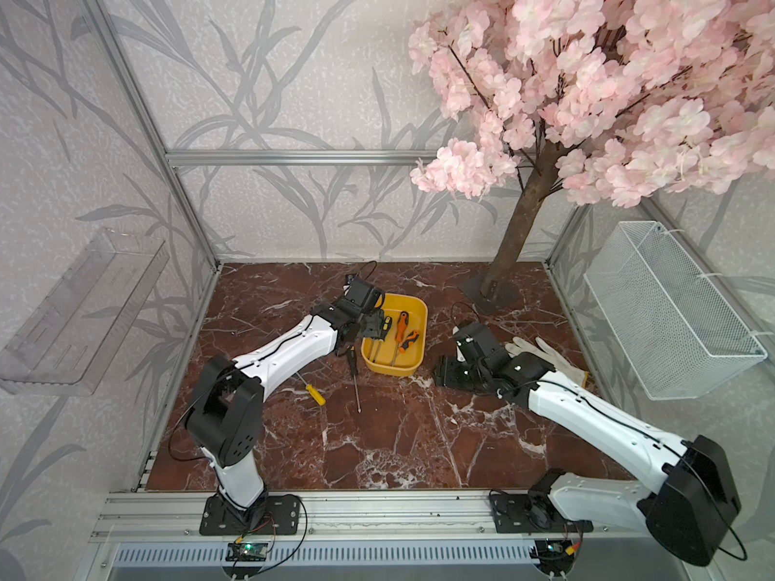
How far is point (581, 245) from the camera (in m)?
1.13
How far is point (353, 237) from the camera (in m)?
1.20
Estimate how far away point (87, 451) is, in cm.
72.5
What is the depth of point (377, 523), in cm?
74.1
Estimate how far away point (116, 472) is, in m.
0.81
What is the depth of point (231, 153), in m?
0.96
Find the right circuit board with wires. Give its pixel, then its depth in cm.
(557, 556), 72.6 cm
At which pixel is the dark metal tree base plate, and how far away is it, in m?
(511, 298), 1.126 m
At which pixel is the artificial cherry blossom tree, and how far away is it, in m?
(627, 103), 0.566 m
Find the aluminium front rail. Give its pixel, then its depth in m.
(323, 514), 0.762 m
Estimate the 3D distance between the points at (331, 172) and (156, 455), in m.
0.84
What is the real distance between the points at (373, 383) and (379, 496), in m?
0.26
